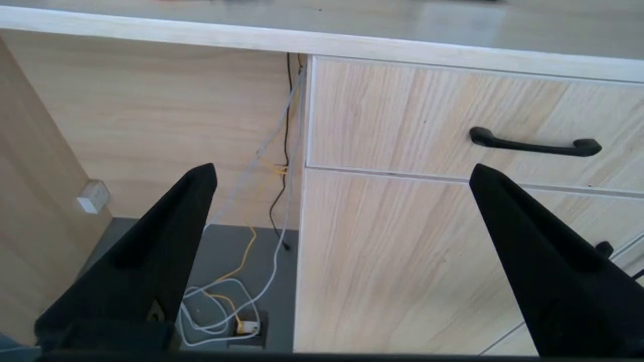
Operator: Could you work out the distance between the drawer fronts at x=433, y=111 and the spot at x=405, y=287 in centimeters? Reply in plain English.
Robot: The distance is about 36.0 cm.
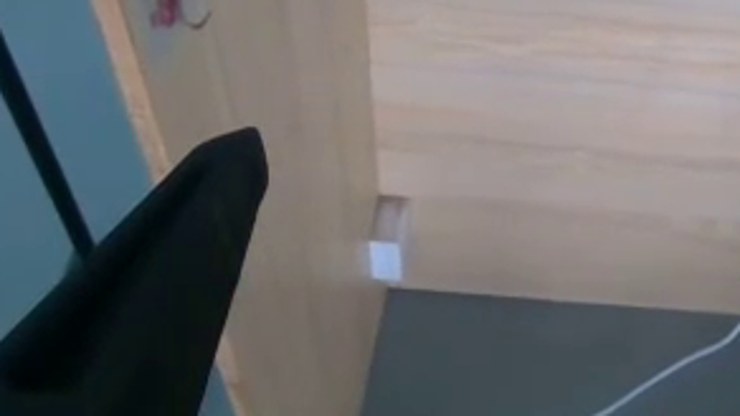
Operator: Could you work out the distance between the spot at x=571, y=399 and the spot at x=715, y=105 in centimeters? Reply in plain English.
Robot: The distance is about 46.8 cm.
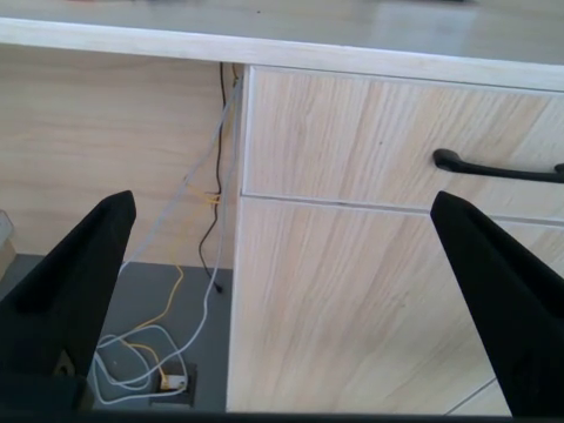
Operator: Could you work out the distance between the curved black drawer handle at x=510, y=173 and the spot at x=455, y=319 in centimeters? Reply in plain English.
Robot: The distance is about 27.7 cm.
